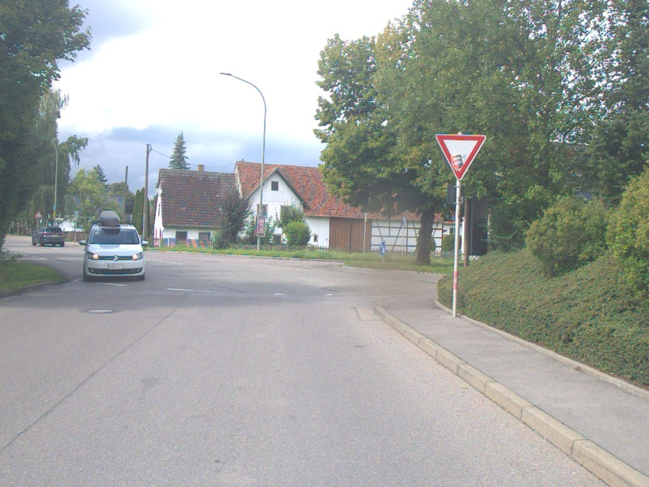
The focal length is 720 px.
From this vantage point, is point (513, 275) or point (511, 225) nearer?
point (513, 275)

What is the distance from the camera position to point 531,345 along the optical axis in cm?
917

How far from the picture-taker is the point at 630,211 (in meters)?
7.08

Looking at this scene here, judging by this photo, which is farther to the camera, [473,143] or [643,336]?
[473,143]

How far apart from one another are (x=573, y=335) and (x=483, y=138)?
4839 mm

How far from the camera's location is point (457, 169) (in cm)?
1226

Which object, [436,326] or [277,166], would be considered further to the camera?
[277,166]

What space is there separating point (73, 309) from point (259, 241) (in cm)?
3043

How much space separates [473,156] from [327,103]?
18870 millimetres

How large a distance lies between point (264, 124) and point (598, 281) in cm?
3691

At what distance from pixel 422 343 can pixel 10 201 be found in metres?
13.5

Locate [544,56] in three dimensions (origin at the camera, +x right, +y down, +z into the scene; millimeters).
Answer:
(3713, -3012, 12208)

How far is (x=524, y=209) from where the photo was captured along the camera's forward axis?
43.0ft

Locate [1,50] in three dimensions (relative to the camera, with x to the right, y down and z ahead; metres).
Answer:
(-6.64, -3.78, 14.60)

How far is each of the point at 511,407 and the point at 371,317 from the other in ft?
22.0

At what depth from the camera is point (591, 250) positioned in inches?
383

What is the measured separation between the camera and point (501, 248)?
46.7 ft

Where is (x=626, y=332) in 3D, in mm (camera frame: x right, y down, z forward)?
(2901, 817, 6986)

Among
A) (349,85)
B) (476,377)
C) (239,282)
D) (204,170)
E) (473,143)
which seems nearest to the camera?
(476,377)

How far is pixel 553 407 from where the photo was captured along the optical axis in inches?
241

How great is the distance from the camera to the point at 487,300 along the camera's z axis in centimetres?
1121

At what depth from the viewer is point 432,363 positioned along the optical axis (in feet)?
28.4

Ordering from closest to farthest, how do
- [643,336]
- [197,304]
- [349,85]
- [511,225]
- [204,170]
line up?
[643,336] → [511,225] → [197,304] → [349,85] → [204,170]
